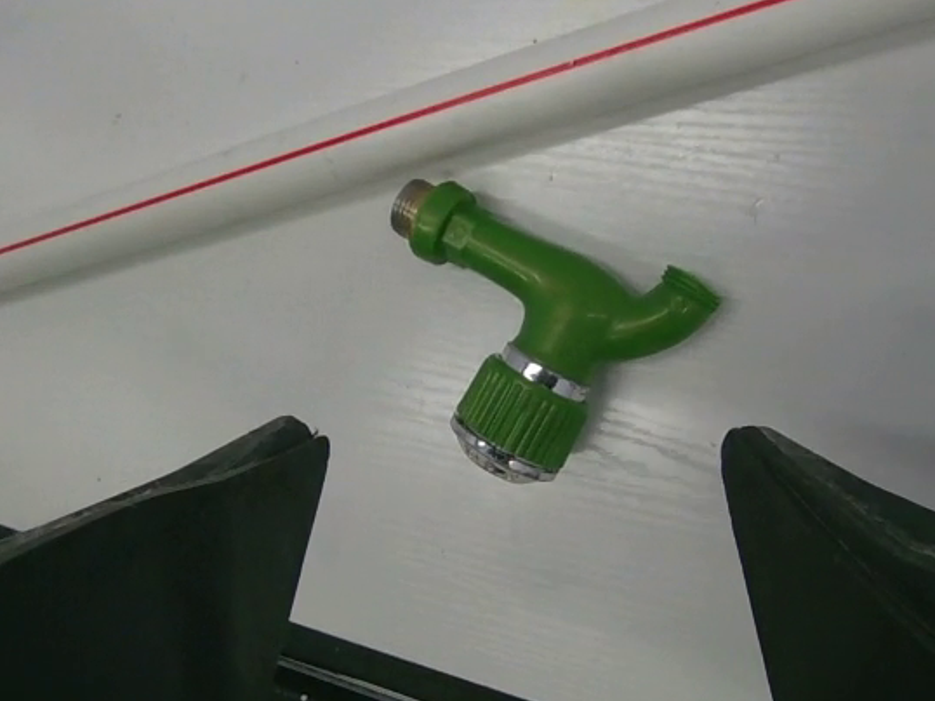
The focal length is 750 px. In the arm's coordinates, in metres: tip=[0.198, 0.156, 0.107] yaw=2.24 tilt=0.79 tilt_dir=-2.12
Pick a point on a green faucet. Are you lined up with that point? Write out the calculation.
Green faucet: pixel (596, 324)
Where the gripper would land if lowered vertically: (619, 360)
Error right in the image: about -0.006 m
Error up in the image: about 0.011 m
Image right, in the arm's axes = (cos(yaw), sin(yaw)) = (cos(2.24), sin(2.24)) = (-0.620, 0.784)
Image up, in the arm's axes = (-sin(yaw), cos(yaw)) = (-0.784, -0.620)
Move = error right * image right + error up * image up = -0.006 * (-0.620, 0.784) + 0.011 * (-0.784, -0.620) = (-0.005, -0.012) m
Target = tip + move = (0.198, 0.156) + (-0.005, -0.012) = (0.193, 0.144) m
Distance to move = sqrt((-0.005)^2 + (-0.012)^2) = 0.013 m
Lined up (within 0.02 m)? 0.013 < 0.02, so yes
